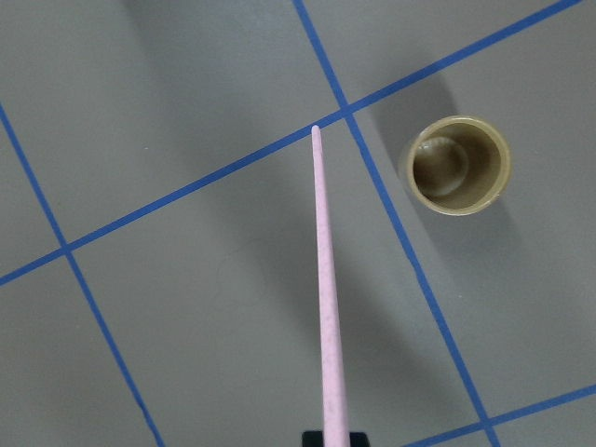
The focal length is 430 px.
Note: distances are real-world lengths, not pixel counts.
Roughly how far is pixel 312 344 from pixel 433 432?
175mm

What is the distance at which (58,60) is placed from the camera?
52.5 centimetres

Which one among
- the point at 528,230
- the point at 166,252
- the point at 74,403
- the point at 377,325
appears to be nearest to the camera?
the point at 528,230

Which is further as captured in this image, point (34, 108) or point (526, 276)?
point (34, 108)

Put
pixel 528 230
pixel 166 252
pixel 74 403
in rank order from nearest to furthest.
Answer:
pixel 528 230
pixel 166 252
pixel 74 403

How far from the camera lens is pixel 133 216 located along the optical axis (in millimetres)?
536

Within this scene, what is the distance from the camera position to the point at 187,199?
522 mm

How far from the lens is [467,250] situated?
18.74 inches

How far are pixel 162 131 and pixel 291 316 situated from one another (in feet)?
0.884

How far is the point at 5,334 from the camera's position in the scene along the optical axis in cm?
59.4

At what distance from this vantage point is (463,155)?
45.7cm

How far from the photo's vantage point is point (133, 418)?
0.575m

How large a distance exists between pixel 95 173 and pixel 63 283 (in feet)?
0.510

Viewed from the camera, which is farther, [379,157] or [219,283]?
[219,283]

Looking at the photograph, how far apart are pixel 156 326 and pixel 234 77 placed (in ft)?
1.059

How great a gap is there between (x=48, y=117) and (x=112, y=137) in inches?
3.54

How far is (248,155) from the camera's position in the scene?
1.648 ft

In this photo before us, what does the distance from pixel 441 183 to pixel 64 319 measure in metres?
0.509

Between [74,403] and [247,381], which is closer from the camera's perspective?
[247,381]

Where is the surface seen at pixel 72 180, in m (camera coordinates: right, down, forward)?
(-0.287, -0.053, 0.544)

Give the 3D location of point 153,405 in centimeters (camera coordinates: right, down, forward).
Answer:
(-19.2, 24.2, 56.7)

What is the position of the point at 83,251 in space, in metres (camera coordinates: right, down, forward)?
(-0.278, 0.038, 0.555)

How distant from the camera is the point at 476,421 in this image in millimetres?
498
